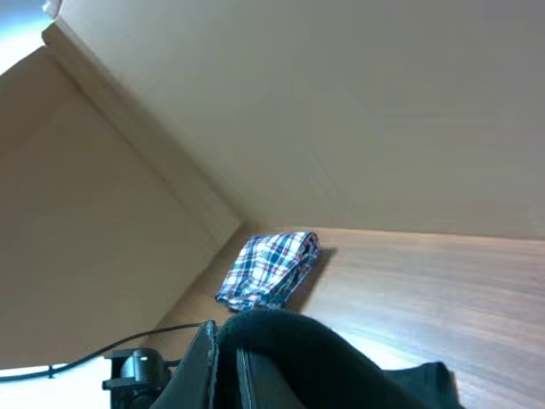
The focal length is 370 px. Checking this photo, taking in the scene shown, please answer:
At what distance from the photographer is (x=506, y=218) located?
57.6 centimetres

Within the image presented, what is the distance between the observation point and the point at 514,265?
56.0 cm

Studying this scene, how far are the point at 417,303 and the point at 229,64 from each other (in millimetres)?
515

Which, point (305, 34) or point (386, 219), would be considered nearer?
point (305, 34)

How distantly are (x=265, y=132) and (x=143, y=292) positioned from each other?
1.976 feet

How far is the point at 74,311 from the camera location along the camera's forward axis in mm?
933

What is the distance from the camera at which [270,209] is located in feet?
3.36

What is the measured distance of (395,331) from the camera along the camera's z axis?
0.59 meters

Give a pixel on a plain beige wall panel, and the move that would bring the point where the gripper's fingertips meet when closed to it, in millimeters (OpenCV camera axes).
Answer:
(387,114), offset (175, -166, 458)

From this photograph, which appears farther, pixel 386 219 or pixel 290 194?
pixel 290 194

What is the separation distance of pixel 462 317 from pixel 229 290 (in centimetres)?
48.5

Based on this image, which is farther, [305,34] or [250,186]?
[250,186]

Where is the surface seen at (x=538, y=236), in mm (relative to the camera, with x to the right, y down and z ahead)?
(381, 47, 569)

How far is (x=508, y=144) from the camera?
48.5 centimetres

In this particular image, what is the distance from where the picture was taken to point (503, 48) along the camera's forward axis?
15.91 inches

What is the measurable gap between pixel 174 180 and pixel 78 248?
32.6 cm

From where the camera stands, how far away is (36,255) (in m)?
0.89

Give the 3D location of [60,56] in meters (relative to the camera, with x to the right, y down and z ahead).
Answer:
(-0.549, -0.384, 0.895)
